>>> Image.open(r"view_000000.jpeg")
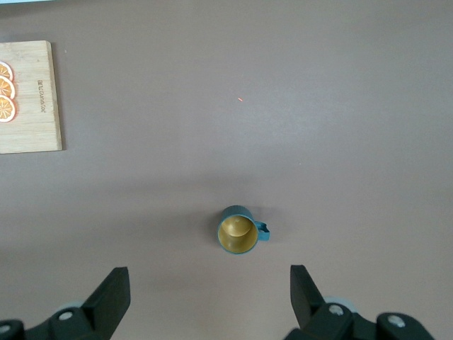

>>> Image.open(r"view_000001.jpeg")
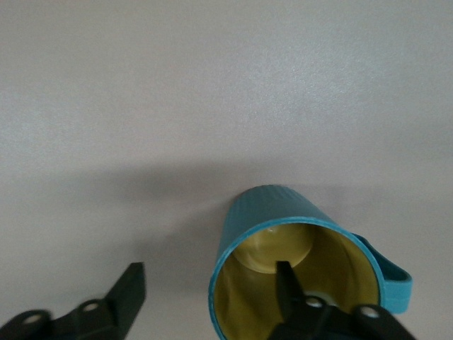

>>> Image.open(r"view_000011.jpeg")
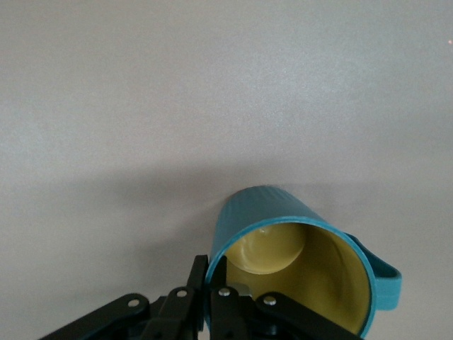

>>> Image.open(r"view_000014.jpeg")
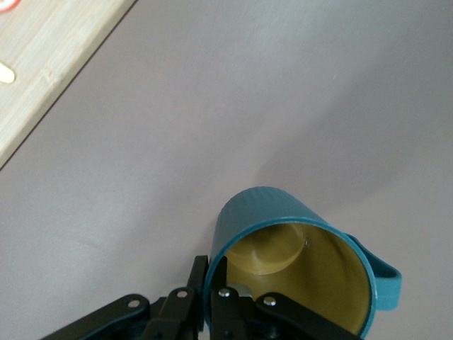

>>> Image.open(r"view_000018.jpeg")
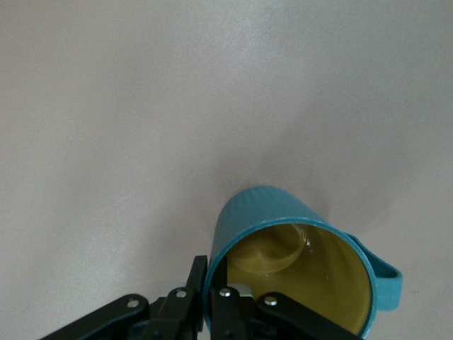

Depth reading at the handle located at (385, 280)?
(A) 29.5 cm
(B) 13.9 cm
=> B
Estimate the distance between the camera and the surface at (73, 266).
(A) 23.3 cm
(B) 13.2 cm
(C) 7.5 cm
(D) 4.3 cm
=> A
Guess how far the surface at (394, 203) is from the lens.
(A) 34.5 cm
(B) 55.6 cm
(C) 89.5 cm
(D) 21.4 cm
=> D
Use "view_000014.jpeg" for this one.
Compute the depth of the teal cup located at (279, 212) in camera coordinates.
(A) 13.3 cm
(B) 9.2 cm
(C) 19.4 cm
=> A
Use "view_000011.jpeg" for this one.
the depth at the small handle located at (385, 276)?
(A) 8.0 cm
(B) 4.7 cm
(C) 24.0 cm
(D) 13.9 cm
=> D
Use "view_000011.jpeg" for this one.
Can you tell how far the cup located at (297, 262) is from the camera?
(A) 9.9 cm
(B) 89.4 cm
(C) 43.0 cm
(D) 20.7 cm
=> D
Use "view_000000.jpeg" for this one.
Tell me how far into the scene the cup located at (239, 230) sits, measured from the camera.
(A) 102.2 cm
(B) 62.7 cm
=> B
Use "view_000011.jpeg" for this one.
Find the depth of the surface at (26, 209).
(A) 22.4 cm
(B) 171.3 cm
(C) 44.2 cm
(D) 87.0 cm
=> A
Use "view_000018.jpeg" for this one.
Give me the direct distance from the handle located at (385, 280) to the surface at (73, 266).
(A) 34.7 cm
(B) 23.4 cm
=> B
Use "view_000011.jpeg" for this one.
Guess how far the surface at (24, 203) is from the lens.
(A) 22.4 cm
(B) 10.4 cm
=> A
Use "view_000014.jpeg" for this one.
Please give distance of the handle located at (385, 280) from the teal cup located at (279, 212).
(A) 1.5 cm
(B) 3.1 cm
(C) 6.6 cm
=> C
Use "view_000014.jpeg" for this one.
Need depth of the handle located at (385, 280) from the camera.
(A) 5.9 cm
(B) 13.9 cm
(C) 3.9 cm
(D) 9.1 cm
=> B
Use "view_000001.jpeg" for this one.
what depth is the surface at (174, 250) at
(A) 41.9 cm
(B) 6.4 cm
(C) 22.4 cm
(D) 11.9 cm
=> C
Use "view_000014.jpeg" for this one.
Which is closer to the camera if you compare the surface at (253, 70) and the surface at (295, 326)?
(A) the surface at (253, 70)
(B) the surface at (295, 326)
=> B
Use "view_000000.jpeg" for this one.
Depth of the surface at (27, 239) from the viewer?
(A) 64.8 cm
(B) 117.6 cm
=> A
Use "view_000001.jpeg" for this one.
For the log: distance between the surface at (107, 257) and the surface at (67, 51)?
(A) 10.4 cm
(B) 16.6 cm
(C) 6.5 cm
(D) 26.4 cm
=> B
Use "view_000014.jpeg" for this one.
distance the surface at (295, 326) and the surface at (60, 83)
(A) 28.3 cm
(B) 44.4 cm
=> A
